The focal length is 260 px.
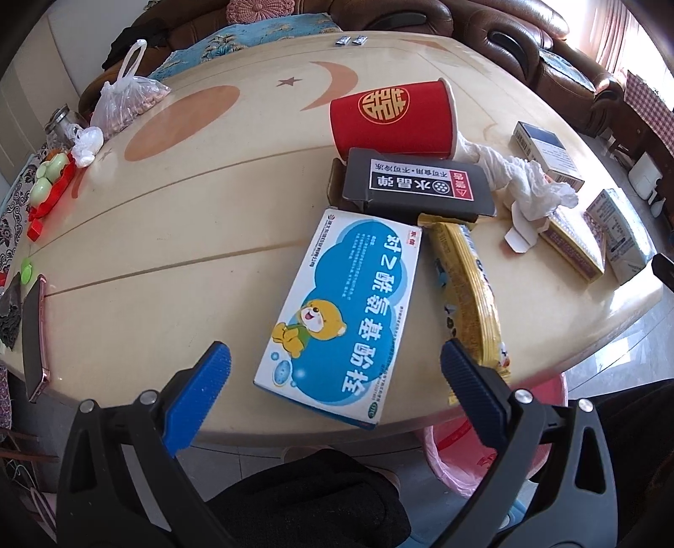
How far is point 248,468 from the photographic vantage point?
1.551ft

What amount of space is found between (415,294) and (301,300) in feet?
0.22

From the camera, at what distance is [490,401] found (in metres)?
0.07

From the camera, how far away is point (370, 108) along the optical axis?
0.15 m

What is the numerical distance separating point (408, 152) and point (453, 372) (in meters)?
0.14

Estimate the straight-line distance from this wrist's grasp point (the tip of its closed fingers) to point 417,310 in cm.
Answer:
5.1

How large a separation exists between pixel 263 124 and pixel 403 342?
0.25 metres

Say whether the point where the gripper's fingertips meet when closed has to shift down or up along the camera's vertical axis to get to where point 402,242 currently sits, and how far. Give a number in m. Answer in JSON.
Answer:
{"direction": "up", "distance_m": 0.051}

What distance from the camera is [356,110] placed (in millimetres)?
151

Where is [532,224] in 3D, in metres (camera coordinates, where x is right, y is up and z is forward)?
(0.154, 0.037, 0.160)

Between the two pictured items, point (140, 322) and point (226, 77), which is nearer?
point (140, 322)

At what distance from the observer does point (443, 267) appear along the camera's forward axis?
0.14m

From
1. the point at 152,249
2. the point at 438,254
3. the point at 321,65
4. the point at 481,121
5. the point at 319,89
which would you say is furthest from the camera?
the point at 321,65

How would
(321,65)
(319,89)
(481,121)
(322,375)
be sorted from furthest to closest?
1. (321,65)
2. (319,89)
3. (481,121)
4. (322,375)

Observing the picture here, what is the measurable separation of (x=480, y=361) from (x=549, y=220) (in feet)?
0.43

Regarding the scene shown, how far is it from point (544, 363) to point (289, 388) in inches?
6.19

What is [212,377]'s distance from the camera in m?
0.09

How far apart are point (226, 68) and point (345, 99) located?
0.45m

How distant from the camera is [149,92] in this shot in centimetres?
32.4

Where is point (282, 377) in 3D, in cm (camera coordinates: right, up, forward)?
(-2.5, -4.8, 10.9)

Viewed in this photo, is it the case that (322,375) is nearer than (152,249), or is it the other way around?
(322,375)

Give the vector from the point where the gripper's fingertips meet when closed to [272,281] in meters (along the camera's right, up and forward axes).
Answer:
(-0.040, 0.028, 0.028)

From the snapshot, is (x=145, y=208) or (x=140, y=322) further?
(x=145, y=208)

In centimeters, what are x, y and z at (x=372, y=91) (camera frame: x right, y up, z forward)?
(2.5, 12.6, 15.0)

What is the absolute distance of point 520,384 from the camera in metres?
0.12

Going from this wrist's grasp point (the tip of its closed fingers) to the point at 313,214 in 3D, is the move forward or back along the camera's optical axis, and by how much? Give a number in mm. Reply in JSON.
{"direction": "forward", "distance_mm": 49}

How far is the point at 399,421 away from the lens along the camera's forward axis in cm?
12.0
